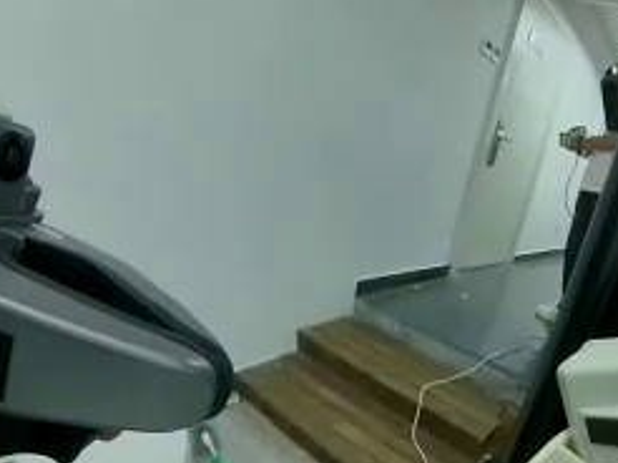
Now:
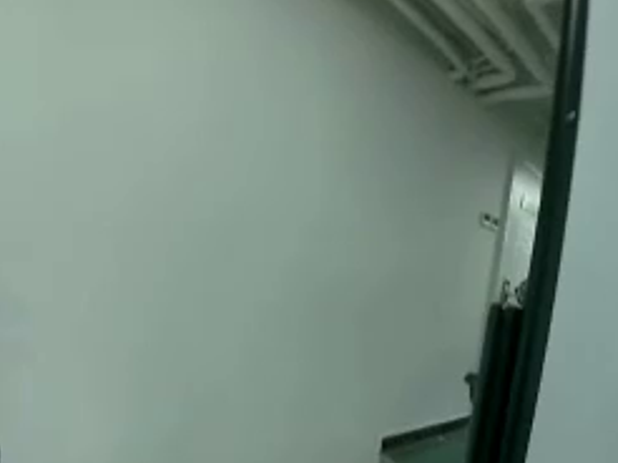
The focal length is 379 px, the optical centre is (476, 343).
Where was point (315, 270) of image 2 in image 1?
[291, 86]
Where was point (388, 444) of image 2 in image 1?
[363, 288]
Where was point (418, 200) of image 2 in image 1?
[415, 16]
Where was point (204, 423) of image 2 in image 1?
[166, 262]
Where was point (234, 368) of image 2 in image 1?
[198, 198]
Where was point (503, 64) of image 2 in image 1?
out of view
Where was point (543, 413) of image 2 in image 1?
out of view
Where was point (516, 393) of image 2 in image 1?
out of view
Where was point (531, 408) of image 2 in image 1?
out of view
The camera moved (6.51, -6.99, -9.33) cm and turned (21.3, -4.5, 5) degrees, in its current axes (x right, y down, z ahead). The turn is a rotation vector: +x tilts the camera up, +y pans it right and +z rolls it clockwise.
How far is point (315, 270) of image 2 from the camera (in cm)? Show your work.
Match in image 1: (291, 86)
Lens distortion: too large to triangulate
Depth by eye ≈ 150.9 cm
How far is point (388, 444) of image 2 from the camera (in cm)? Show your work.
Match in image 1: (363, 288)
Lens distortion: small
Without the rotation = (363, 288) rotated by (-21.3, 4.5, -5) degrees = (395, 439)
Parallax in x = 395 - 388 = 7 px, too small to triangulate
Depth by eye ≈ 206.8 cm
